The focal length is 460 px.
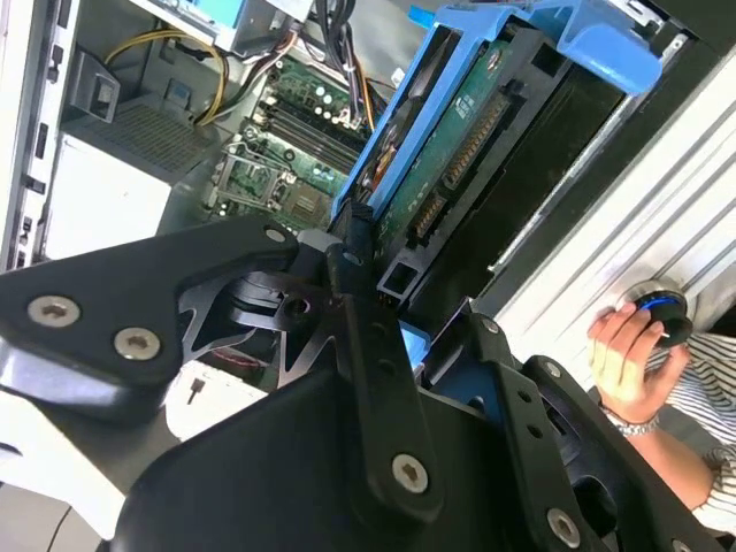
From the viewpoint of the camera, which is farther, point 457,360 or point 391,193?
point 391,193

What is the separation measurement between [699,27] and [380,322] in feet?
0.906

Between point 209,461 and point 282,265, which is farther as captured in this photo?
point 282,265

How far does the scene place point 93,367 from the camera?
6.3cm

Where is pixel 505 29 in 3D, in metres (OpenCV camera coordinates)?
(0.036, -0.063, 0.117)

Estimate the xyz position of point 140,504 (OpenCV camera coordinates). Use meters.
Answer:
(-0.027, 0.028, 0.054)

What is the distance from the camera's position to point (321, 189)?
47.3 centimetres

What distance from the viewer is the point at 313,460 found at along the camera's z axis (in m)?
0.069

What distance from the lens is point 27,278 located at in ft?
0.229

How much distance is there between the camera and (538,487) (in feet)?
0.245

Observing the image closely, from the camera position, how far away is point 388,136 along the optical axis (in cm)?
19.9

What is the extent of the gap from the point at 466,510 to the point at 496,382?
0.111 ft

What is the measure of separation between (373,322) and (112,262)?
51mm

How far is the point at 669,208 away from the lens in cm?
47.8

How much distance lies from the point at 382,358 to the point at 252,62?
1.337 ft

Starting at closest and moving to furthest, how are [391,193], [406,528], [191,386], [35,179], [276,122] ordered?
1. [406,528]
2. [391,193]
3. [35,179]
4. [276,122]
5. [191,386]

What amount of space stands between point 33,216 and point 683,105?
44.7 centimetres

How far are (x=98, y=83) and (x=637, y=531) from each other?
1.177 ft

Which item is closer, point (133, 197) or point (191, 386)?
point (133, 197)

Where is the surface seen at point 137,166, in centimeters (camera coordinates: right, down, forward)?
(-16.6, -7.7, 32.8)

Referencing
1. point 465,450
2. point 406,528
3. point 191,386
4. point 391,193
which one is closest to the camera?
point 406,528

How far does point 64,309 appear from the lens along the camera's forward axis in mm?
68

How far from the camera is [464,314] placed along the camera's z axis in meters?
0.131
